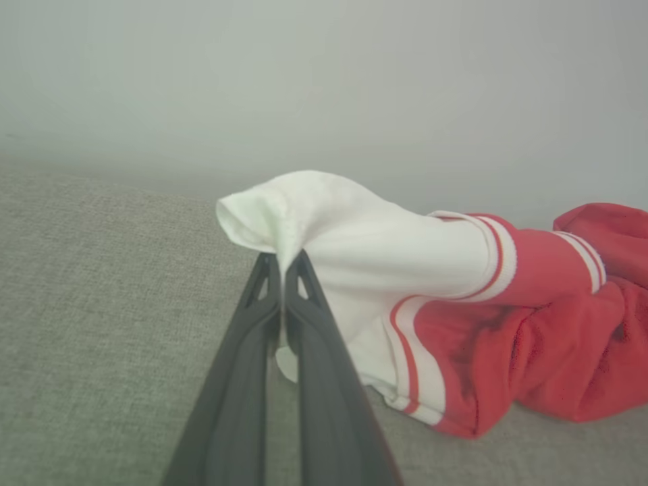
What depth does the camera see the spot at x=185, y=77 at? Roughly is fine.
=> 29 centimetres
distance from camera to the spot at x=388, y=94? Roughly is fine.
=> 31 centimetres
Distance of the spot at x=640, y=17 relative to the spot at x=281, y=106? Roughly is fine.
=> 30 centimetres
